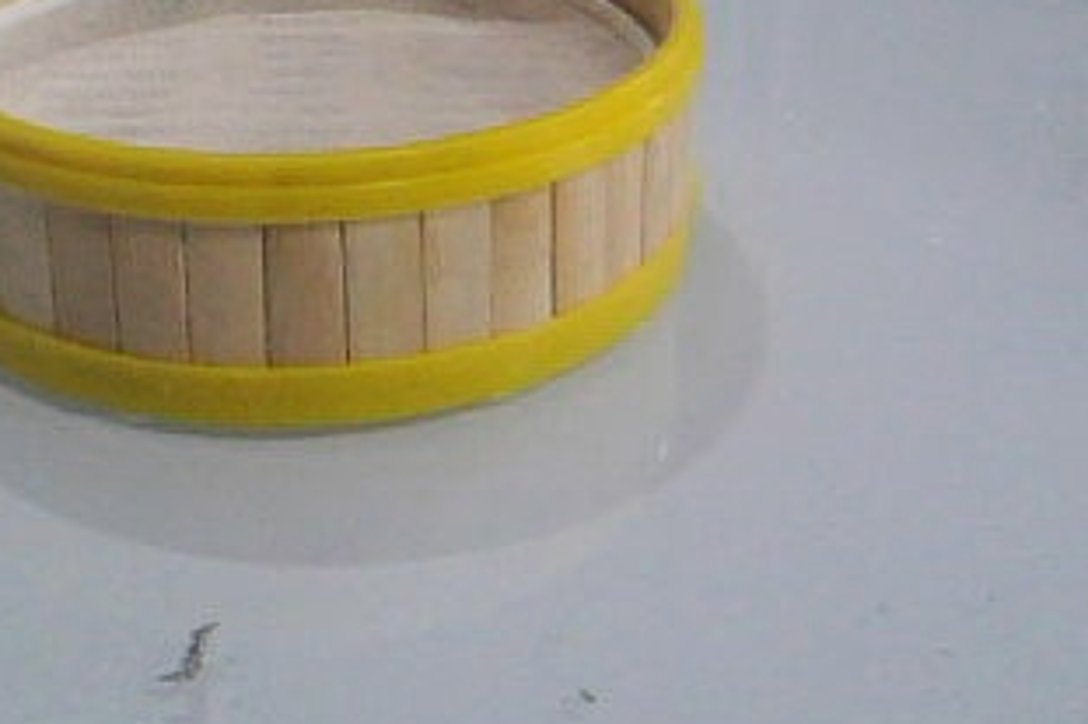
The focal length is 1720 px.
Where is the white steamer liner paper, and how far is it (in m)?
(288, 47), 0.546 m
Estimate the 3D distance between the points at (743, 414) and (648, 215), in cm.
5.5
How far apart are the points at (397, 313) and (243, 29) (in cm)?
18.7
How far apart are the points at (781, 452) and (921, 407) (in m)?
0.041
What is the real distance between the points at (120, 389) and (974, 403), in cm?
20.4
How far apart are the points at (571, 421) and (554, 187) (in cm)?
5.7
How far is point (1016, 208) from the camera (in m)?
0.506
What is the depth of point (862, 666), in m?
0.335
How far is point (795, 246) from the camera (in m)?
0.485
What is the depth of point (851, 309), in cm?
45.5
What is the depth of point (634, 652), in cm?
33.9
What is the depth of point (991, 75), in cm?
59.8
